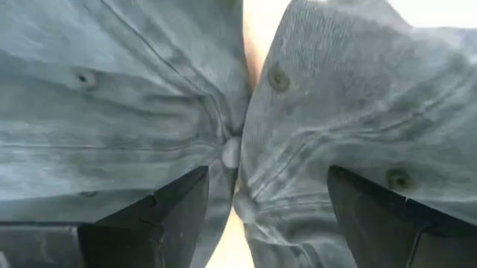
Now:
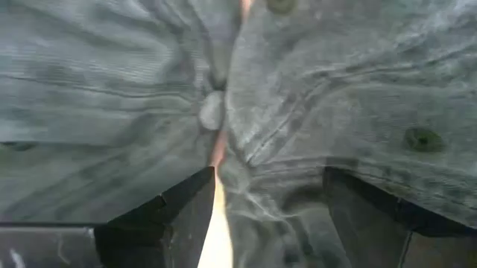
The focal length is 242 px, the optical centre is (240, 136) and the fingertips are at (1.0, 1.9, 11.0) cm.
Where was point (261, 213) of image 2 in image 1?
[273, 241]
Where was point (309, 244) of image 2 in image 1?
[322, 265]
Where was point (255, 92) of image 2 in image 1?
[262, 143]
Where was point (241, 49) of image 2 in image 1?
[251, 109]
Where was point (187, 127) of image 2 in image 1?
[213, 167]
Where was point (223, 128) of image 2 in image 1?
[239, 167]
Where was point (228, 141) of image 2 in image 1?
[241, 179]
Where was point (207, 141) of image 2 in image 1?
[229, 177]
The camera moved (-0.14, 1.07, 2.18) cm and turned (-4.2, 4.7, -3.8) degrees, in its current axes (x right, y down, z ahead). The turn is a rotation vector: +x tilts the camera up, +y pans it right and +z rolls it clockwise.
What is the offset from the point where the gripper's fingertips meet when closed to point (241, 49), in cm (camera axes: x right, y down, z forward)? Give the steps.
In image 1: (251, 109)
Lens distortion: small
Without the rotation = (251, 109) rotated by (4.2, -4.7, 3.8) degrees = (234, 91)
Shift in y = 91 - 49 = 42 px
Pixels from centre = 91 - 136 = -45 px
Depth = (focal length × move down - pixels from centre × move ahead) / shift = (242 × 1.07 - (-45) × 2.18) / 42 = (258.94 - (-98.1)) / 42 = 357.04 / 42 = 8.5 cm
Right of the camera = (x - centre x) × depth / focal length = (241 - 240) × 8.5 / 242 = 0.0 cm
Down from the camera = (y - centre y) × depth / focal length = (49 - 136) × 8.5 / 242 = -3.1 cm
Offset = (right, down, depth) - fingertips = (0.0, -3.1, 8.5) - (1.0, 1.9, 11.0) = (-1.0, -5.0, -2.5) cm
Is that point where the fingertips would close? no
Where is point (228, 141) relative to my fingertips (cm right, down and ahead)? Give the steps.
In image 1: (241, 179)
Lens distortion: small
Without the rotation = (241, 179) rotated by (4.2, -4.7, 3.8) degrees = (219, 160)
Shift in y = 160 - 141 = 19 px
Pixels from centre = 160 - 136 = 24 px
Depth = (focal length × move down - pixels from centre × move ahead) / shift = (242 × 1.07 - 24 × 2.18) / 19 = (258.94 - 52.32) / 19 = 206.62 / 19 = 10.9 cm
Right of the camera = (x - centre x) × depth / focal length = (228 - 240) × 10.9 / 242 = -0.5 cm
Down from the camera = (y - centre y) × depth / focal length = (141 - 136) × 10.9 / 242 = 0.2 cm
Offset = (right, down, depth) - fingertips = (-0.5, 0.2, 10.9) - (1.0, 1.9, 11.0) = (-1.5, -1.7, -0.1) cm
Is that point where the fingertips would close? maybe
